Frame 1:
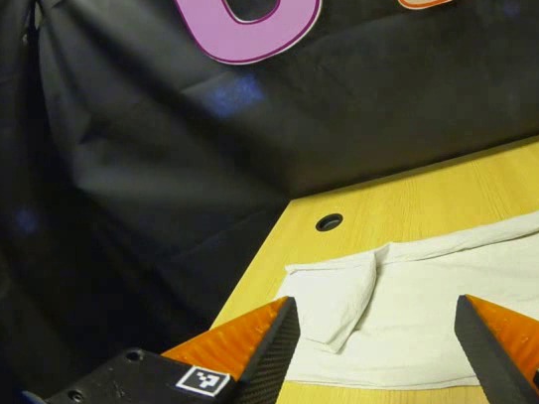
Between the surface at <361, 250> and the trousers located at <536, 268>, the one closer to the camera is the trousers located at <536, 268>.
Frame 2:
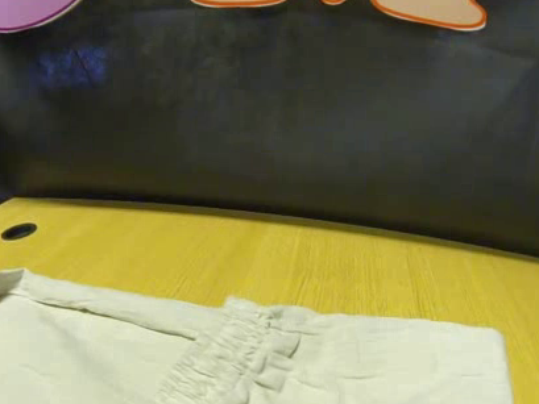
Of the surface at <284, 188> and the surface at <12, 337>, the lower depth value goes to the surface at <12, 337>.
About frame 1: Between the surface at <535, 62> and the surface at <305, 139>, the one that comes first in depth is the surface at <535, 62>.
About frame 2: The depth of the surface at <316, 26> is 20.1 inches.
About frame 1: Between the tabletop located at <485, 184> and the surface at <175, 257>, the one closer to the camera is the tabletop located at <485, 184>.
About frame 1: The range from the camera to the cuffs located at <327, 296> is 14.7 inches.
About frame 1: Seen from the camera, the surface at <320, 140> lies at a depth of 23.0 inches.
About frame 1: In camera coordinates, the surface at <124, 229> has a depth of 29.8 inches.
